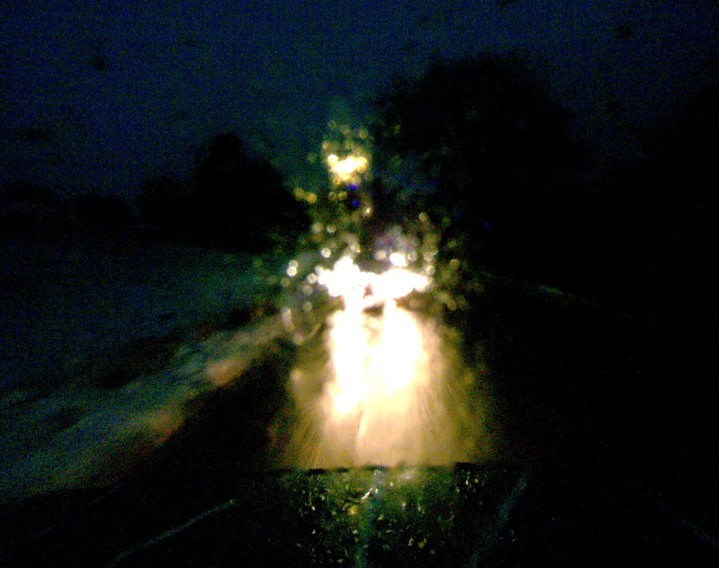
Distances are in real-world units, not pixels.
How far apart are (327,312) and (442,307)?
9.65ft

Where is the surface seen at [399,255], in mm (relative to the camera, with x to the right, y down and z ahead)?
(1107, -777, 11753)

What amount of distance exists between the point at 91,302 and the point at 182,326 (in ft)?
14.0

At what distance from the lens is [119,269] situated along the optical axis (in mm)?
23591

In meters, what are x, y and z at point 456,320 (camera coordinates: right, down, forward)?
(2.09, 0.78, 9.31)

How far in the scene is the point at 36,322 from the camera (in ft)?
33.2

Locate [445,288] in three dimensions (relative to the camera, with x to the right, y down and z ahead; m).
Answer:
(3.22, 0.17, 15.96)

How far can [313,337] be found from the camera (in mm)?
8074

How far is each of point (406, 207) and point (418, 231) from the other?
15.6ft

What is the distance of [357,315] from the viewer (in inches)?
406

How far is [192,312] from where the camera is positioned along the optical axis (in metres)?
12.7

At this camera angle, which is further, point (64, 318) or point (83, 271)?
point (83, 271)

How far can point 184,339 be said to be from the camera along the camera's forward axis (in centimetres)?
869

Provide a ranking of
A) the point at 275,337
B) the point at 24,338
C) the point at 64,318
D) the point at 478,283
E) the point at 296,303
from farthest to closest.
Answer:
the point at 478,283, the point at 296,303, the point at 64,318, the point at 24,338, the point at 275,337

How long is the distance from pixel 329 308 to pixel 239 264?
23454 mm

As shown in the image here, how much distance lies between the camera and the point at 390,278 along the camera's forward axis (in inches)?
437

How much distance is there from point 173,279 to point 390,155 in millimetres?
20861

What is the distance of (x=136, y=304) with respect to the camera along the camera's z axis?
13460mm

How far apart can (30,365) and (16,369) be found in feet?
0.59

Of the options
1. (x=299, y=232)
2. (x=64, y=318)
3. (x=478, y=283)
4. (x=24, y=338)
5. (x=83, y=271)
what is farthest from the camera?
(x=299, y=232)

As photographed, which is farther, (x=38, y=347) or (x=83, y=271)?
(x=83, y=271)

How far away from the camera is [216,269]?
27930 millimetres

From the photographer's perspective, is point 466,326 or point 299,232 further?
point 299,232
